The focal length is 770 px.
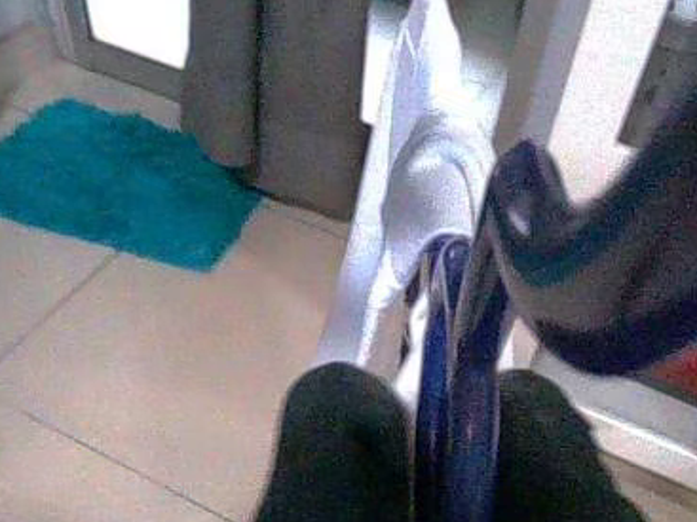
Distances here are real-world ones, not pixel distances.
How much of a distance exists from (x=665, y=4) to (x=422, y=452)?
648mm

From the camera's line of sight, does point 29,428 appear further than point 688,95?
Yes

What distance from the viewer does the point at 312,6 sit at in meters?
1.025

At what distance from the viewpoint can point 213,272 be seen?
1.211m

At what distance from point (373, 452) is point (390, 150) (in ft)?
0.386

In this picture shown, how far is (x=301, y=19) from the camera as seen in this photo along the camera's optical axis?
1.040 m

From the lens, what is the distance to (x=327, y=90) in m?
1.100

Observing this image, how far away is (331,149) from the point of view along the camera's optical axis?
1164 millimetres

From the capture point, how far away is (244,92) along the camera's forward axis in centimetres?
113.0

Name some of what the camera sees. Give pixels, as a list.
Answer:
- blue hanger (454, 312)

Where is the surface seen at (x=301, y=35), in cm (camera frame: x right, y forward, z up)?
(-6.2, 105.6, 30.0)

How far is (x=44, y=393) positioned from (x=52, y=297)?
0.175 m

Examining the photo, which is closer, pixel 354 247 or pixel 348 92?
pixel 354 247

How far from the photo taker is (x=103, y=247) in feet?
4.050

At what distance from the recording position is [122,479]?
0.963 meters

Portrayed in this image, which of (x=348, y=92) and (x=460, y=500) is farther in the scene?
(x=348, y=92)

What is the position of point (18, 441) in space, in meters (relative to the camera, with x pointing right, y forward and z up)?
(-0.428, 0.993, -0.235)
